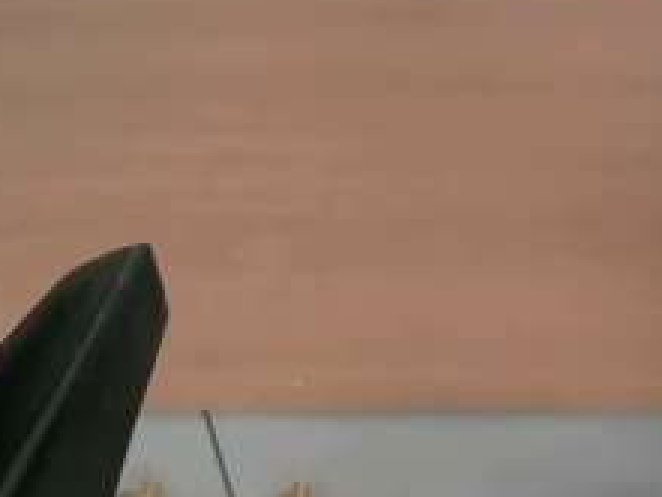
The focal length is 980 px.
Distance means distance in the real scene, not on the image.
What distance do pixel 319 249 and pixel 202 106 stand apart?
0.167 meters

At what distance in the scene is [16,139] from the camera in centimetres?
61.4

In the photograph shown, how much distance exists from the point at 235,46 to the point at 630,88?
268mm

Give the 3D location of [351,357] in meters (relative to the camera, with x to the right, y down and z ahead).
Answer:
(0.010, 0.049, 0.438)

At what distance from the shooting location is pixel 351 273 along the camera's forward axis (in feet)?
1.591

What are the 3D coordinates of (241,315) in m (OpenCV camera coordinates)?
(-0.041, 0.032, 0.467)

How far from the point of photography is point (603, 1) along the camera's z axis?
69.7cm

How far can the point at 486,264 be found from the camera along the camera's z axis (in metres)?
0.479

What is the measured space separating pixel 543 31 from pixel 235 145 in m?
0.234

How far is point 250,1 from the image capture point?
73.9 centimetres

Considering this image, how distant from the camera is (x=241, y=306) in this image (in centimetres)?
47.3

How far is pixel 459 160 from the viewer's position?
0.554 metres

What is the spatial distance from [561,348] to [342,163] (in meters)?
0.189

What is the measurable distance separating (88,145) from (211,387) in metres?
0.222

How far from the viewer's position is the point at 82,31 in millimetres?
724

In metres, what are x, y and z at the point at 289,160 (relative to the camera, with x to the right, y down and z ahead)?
(-0.022, -0.050, 0.570)

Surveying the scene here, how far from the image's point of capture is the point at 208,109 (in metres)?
0.623
